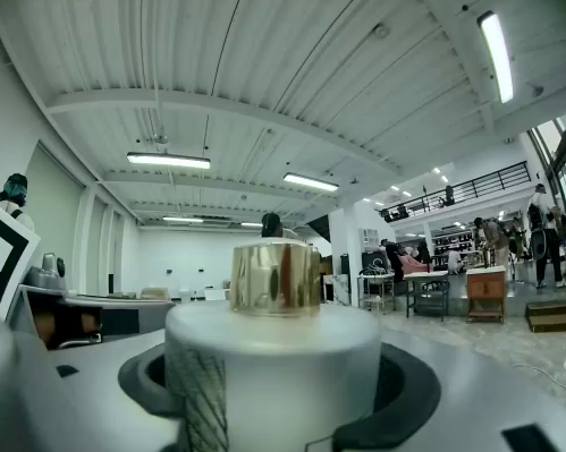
The distance separating the surface at (123, 249) and the surface at (417, 133) is roughly 6.47 metres.
From the viewpoint of this photo, the surface at (398, 169) is 2.92 metres away.
Of the surface at (397, 309) and the surface at (417, 133), nearest the camera position is the surface at (417, 133).
From where the picture was taken, the surface at (320, 95) is about 1.57 metres away.
